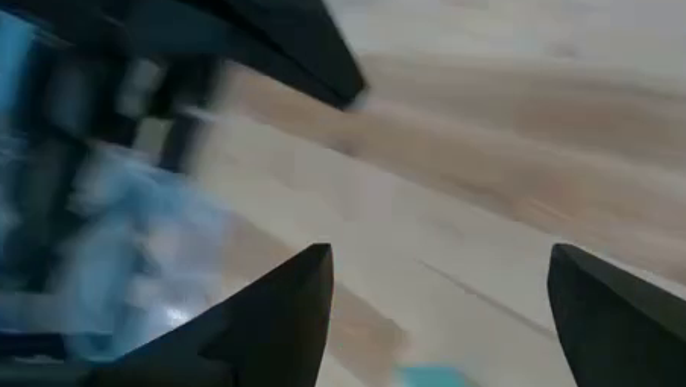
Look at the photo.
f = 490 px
The point at 340,38 appears at a camera distance of 18.0 centimetres.
The point at 368,111 appears at a camera distance of 36.6 centimetres.
The point at 138,305 appears at a camera distance of 56.1 centimetres.
The point at 580,88 appears at a camera distance of 23.8 centimetres.
The point at 152,225 appears at a camera distance of 56.6 centimetres.
The point at 619,336 appears at a camera distance of 7.4 centimetres.
